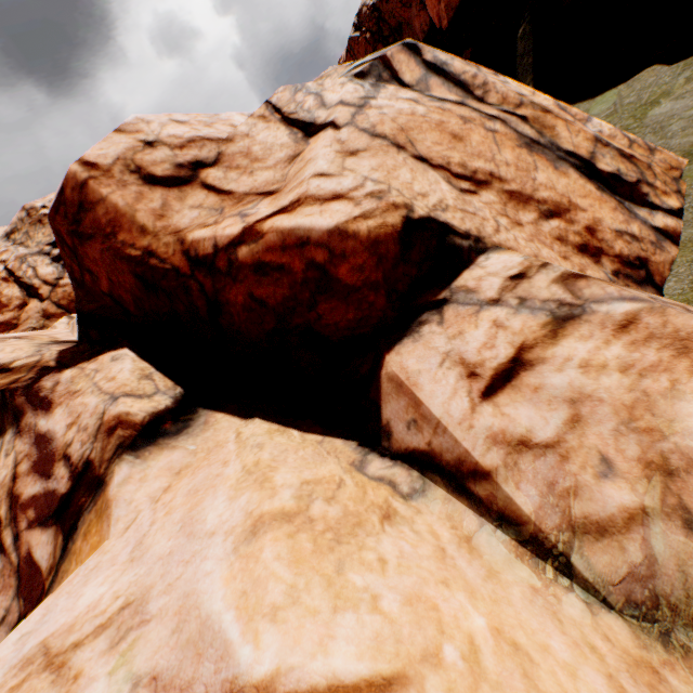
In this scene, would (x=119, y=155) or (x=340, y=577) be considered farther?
(x=119, y=155)

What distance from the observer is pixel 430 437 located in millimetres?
4012

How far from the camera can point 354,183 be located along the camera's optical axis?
5223 millimetres

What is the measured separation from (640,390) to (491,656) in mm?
2579

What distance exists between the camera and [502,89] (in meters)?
7.95

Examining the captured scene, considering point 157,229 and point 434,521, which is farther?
point 157,229

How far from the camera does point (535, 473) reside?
321 centimetres

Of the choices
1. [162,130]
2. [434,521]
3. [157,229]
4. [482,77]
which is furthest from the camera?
[482,77]

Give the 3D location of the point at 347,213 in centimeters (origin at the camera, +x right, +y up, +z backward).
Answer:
(1, 185, -483)

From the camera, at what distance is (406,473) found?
411 centimetres

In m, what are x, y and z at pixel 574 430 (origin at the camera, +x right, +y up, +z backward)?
(2.13, -0.79, -3.24)

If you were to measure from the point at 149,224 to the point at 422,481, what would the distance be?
5.68 meters

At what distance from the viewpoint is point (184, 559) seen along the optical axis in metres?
2.96

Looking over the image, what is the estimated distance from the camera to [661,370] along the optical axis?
126 inches

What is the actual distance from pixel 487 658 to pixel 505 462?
1587 millimetres

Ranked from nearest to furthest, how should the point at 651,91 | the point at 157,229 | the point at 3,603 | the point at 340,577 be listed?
the point at 340,577, the point at 3,603, the point at 157,229, the point at 651,91

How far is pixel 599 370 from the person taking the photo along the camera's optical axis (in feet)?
11.3

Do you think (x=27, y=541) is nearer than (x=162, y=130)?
Yes

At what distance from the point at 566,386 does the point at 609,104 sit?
604 inches

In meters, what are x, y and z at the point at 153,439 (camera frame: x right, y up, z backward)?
(-2.56, -1.23, -4.59)

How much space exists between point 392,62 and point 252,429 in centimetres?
822

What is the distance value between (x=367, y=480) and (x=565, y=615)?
1982 mm

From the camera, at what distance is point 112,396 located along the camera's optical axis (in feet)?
15.4
